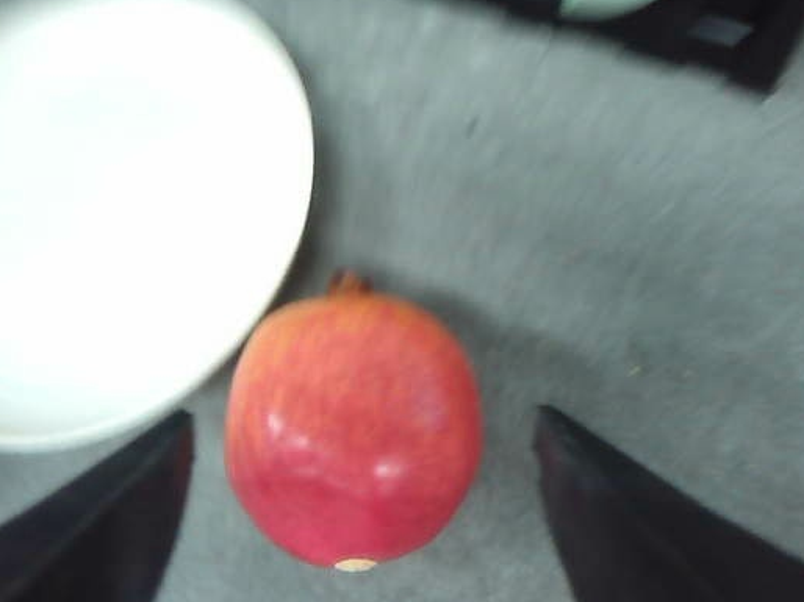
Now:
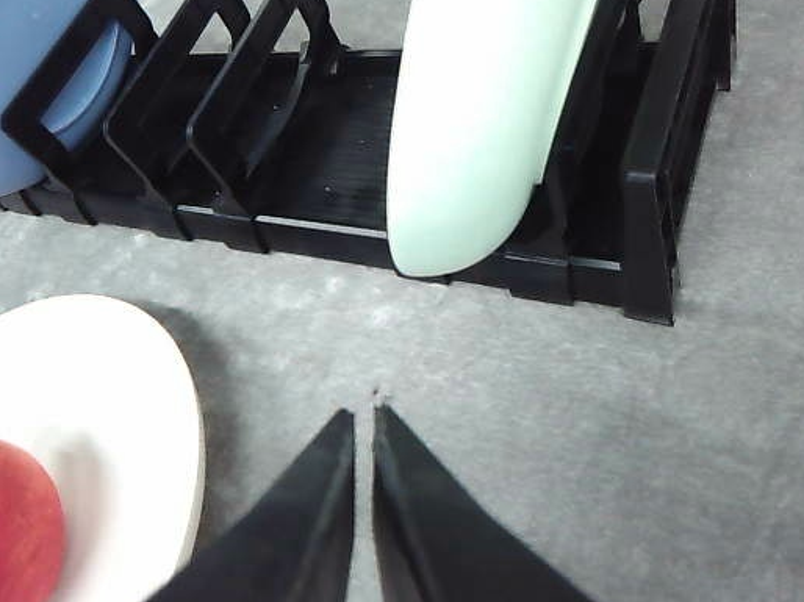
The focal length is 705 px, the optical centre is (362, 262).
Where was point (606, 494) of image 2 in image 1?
[686, 233]
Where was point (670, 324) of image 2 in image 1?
[767, 98]
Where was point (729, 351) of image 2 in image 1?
out of view
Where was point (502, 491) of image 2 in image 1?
[592, 223]
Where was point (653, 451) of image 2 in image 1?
[734, 202]
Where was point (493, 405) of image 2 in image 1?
[591, 150]
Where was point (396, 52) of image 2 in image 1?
out of view
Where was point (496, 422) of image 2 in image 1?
[592, 165]
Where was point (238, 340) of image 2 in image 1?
[326, 58]
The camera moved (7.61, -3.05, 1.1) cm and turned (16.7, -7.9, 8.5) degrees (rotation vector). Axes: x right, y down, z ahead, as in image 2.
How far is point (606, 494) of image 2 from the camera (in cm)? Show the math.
In image 1: (686, 233)
Lens distortion: small
Corrected for the turn = (686, 233) rotated by (-16.7, 7.9, -8.5) degrees = (829, 386)
Shift in x = 829 - 606 = 223 px
Pixels from centre = 829 - 362 = 467 px
Depth = (focal length · move right - pixels from centre · move ahead) / shift = (705 · 7.61 - 467 · 1.1) / 223 = (5365.05 - 513.7) / 223 = 4851.35 / 223 = 21.8 cm
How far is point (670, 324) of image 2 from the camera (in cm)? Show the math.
In image 1: (767, 98)
Lens distortion: small
Corrected for the turn = (767, 98) rotated by (-16.7, 7.9, -8.5) degrees = (873, 232)
Shift in x = 873 - 670 = 203 px
Pixels from centre = 873 - 362 = 511 px
Depth = (focal length · move right - pixels from centre · move ahead) / shift = (705 · 7.61 - 511 · 1.1) / 203 = (5365.05 - 562.1) / 203 = 4802.95 / 203 = 23.7 cm
